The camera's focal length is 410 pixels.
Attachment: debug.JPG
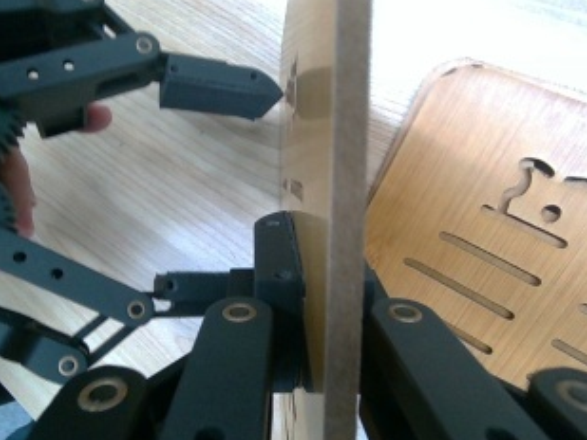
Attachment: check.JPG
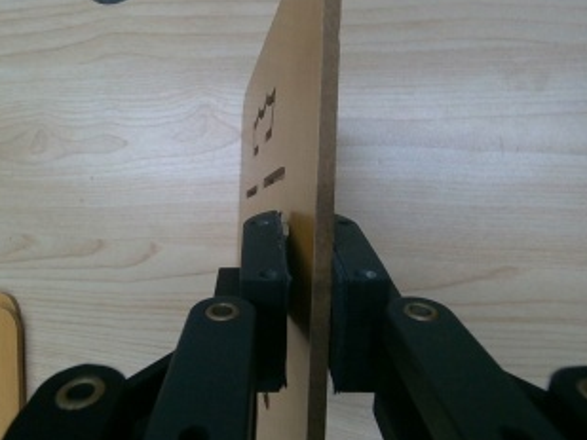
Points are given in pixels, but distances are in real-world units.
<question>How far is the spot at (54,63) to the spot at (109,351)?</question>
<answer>around 0.172 m</answer>
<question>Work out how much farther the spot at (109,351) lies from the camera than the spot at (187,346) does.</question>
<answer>around 0.163 m</answer>
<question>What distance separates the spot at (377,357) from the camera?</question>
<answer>around 0.077 m</answer>
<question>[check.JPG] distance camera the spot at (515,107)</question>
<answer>around 0.195 m</answer>
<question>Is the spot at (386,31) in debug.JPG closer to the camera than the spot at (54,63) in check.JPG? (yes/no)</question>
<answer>yes</answer>
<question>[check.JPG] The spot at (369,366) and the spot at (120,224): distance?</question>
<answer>around 0.186 m</answer>
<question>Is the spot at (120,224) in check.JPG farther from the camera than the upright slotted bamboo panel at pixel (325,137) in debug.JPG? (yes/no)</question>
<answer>yes</answer>
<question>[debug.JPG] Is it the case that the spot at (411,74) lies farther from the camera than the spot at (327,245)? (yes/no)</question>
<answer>yes</answer>
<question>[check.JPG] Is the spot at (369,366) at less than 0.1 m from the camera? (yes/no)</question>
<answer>yes</answer>
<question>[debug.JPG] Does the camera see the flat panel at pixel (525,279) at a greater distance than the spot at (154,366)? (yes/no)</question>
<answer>no</answer>
